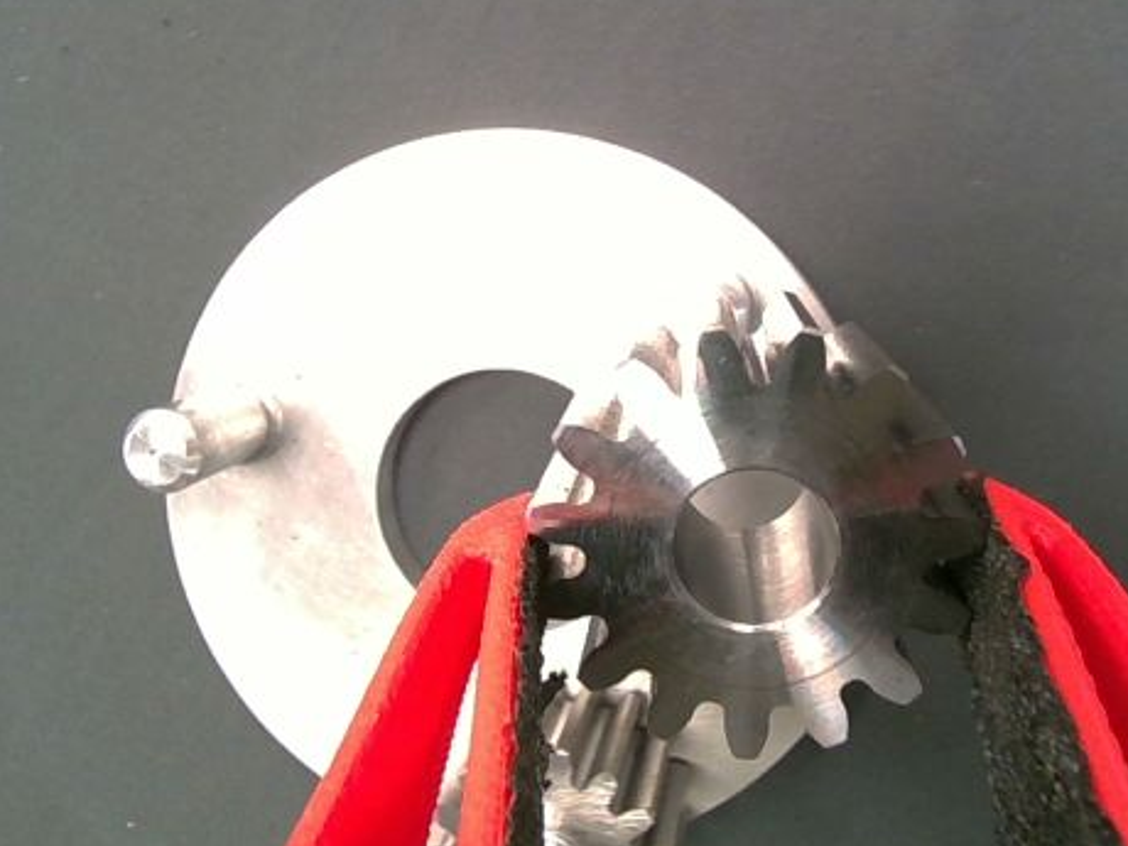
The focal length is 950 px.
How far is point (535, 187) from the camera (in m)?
0.170
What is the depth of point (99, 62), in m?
0.181
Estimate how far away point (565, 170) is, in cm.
16.9
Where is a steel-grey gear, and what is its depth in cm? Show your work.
Location: (768, 540)
Edge pixels: (699, 338), (812, 734)
Apparent size = √((812 - 699)² + (734 - 338)²) = 412 px
Real size ≈ 4.1 cm
Depth = focal length · real size / apparent size = 950 · 4.1 / 412 = 9.5 cm
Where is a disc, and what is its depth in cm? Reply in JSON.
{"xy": [317, 307], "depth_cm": 17.5}
